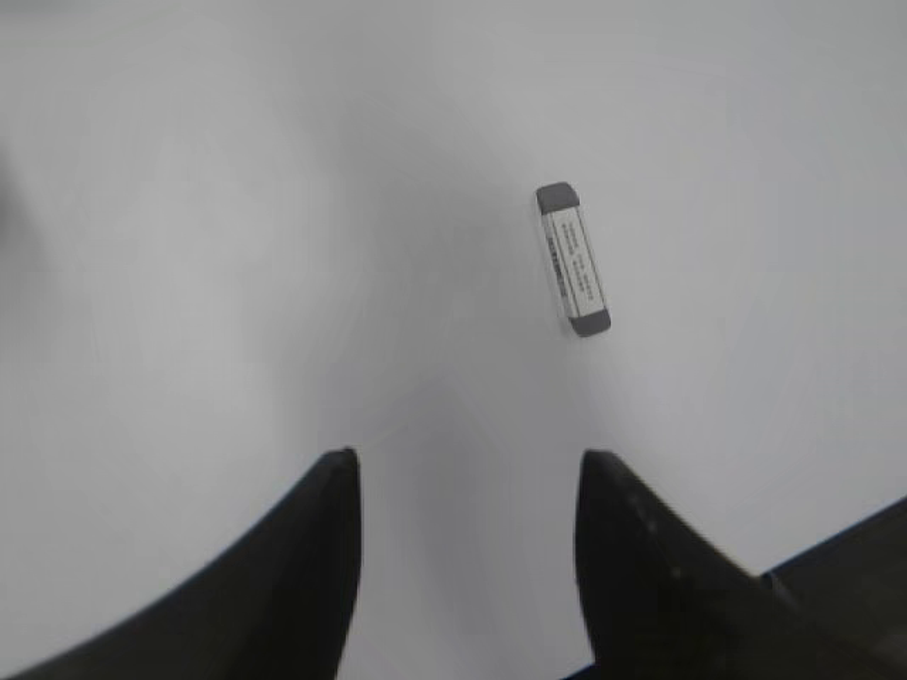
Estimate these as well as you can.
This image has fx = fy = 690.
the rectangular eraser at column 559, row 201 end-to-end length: 6.6 cm
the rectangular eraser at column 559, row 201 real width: 1.7 cm
